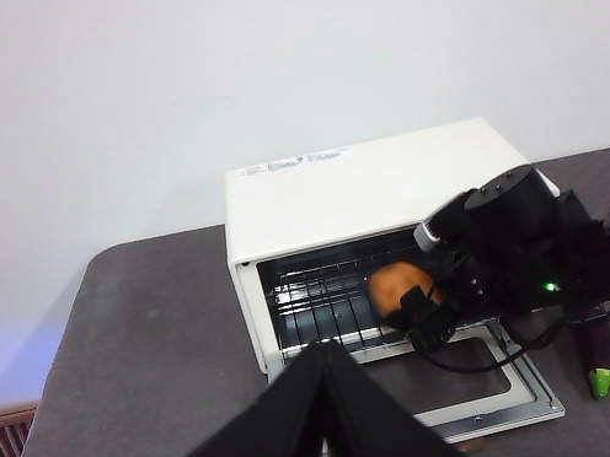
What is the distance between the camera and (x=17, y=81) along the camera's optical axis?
0.85 meters

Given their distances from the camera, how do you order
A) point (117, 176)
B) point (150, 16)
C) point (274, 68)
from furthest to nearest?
point (117, 176), point (274, 68), point (150, 16)

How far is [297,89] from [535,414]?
0.60 meters

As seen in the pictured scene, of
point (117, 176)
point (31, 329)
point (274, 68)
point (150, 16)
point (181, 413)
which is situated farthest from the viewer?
point (31, 329)

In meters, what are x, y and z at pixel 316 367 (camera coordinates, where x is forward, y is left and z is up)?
(0.111, -0.002, -0.028)

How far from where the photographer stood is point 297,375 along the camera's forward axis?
108mm

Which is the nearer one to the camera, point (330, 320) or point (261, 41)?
point (330, 320)

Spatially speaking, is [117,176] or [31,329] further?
[31,329]

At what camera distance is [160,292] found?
0.88 meters

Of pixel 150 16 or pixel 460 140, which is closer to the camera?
pixel 460 140

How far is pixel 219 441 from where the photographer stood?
8.5cm

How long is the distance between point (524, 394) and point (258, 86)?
0.59 metres

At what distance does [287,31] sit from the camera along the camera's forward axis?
85.1 cm

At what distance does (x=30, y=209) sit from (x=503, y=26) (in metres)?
0.83

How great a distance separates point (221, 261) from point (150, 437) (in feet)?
1.10

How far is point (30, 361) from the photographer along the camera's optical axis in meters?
1.16

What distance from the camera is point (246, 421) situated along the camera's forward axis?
90mm

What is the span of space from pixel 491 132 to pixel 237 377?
1.472ft

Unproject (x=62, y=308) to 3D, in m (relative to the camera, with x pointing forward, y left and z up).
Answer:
(1.096, 0.469, -0.156)

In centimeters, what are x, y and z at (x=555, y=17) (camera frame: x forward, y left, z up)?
(88.0, -39.3, 33.2)

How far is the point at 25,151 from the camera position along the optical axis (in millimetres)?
914

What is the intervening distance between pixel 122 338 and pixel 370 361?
365 mm

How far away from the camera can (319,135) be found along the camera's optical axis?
955 millimetres
